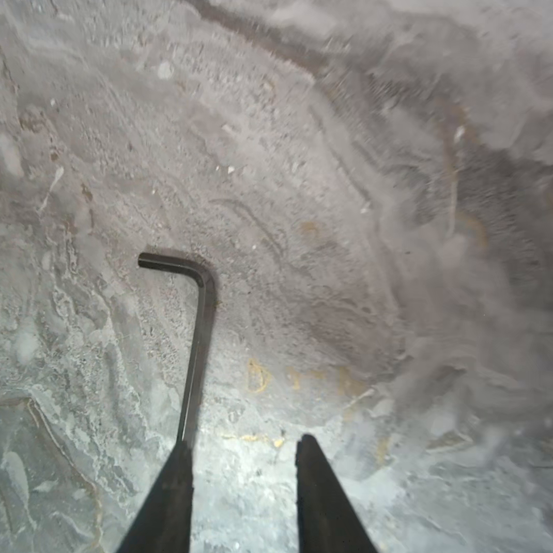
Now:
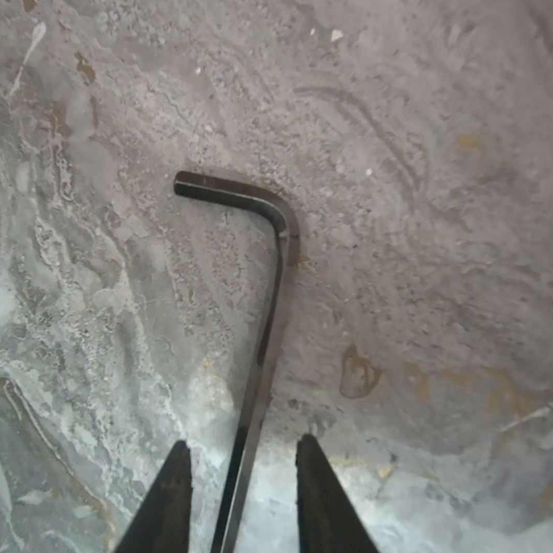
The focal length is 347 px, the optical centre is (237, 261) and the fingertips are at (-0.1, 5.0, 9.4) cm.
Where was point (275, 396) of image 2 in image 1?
[206, 395]
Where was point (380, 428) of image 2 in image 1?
[273, 412]
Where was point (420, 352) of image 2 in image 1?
[293, 358]
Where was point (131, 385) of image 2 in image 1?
[113, 395]
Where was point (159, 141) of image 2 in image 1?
[131, 234]
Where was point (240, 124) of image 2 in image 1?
[178, 222]
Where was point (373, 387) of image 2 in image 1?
[266, 384]
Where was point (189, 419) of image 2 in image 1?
[151, 417]
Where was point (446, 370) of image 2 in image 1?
[309, 369]
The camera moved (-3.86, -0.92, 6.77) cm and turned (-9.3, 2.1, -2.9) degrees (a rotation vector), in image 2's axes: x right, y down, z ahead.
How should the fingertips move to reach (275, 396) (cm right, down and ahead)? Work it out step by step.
In image 1: (206, 395)
Lens distortion: small
Without the rotation = (206, 395) rotated by (9.3, -2.1, 2.9) degrees = (190, 332)
Shift in x = 190 − 275 = -85 px
Pixels from centre = 190 − 237 = -47 px
Depth = (focal length × move right − pixels from centre × move ahead) / shift = (347 × (-3.86) − (-47) × 6.77) / (-85) = (-1339.42 − (-318.19)) / (-85) = -1021.23 / (-85) = 12.0 cm
Right of the camera ≈ 1.3 cm
Down from the camera ≈ 4.4 cm
Offset = (right, down, depth) − fingertips = (1.3, 4.4, 12.0) − (-0.1, 5.0, 9.4) = (1.4, -0.6, 2.6) cm
Between the fingers? no
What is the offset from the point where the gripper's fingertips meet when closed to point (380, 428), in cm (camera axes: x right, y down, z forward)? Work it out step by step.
In image 1: (273, 412)
Lens distortion: small
Without the rotation = (273, 412) rotated by (9.3, -2.1, 2.9) degrees = (253, 350)
Shift in x = 253 − 380 = -127 px
Pixels from centre = 253 − 237 = 16 px
Depth = (focal length × move right − pixels from centre × move ahead) / shift = (347 × (-3.86) − 16 × 6.77) / (-127) = (-1339.42 − 108.32) / (-127) = -1447.74 / (-127) = 11.4 cm
Right of the camera ≈ 4.7 cm
Down from the camera ≈ 5.2 cm
Offset = (right, down, depth) − fingertips = (4.7, 5.2, 11.4) − (-0.1, 5.0, 9.4) = (4.8, 0.2, 2.0) cm
Between the fingers? no
